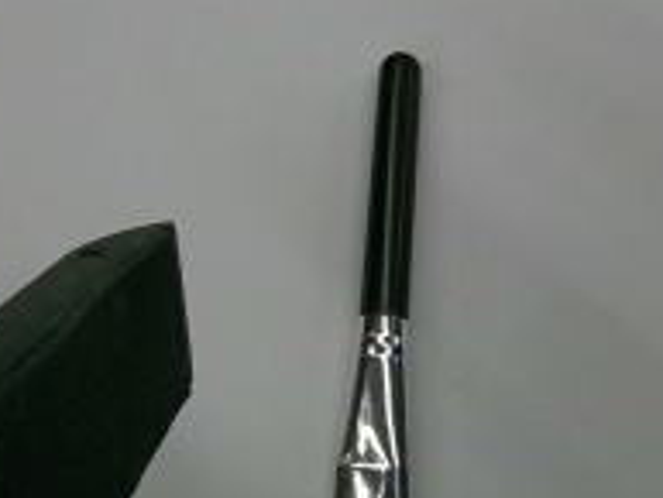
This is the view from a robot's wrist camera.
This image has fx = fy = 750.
The distance from the camera to the brush near (386, 324) comes out to 18.3 centimeters.
The distance from the camera to the point at (279, 389) comes out to 18.2 centimeters.
Of the point at (25, 413) and the point at (547, 338), the one sitting further away is the point at (547, 338).
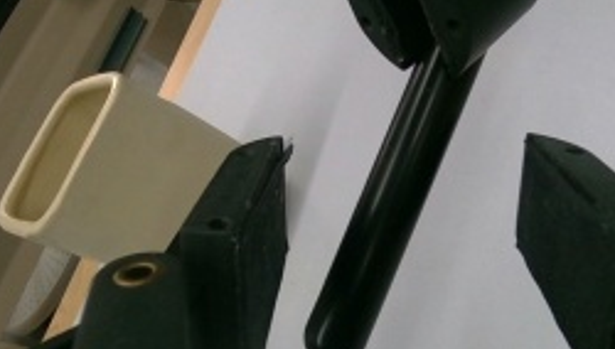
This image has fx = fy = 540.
The distance from the camera to the utensil near (394, 205) comes out to 9.7 centimeters.
The distance from the camera to the point at (456, 202) comes out to 22.0 centimeters.
Of the point at (345, 278) and the point at (606, 340), the one sitting further away is the point at (345, 278).
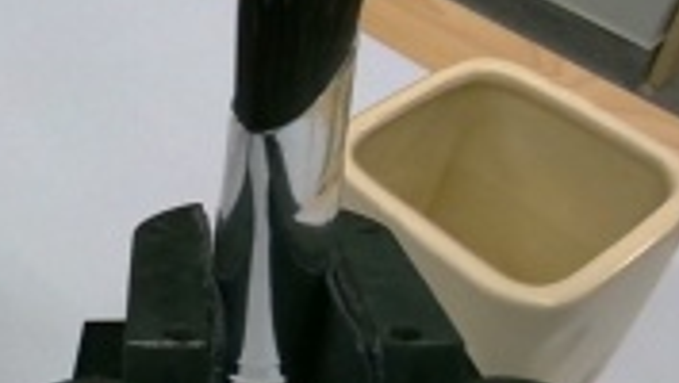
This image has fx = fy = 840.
The distance from the camera to the point at (638, 86) comes out to 156.2 centimeters.
The distance from the camera to the point at (308, 381) comes out to 9.2 centimeters.
Of the point at (201, 193) and the point at (592, 143), the one sitting further away is the point at (201, 193).
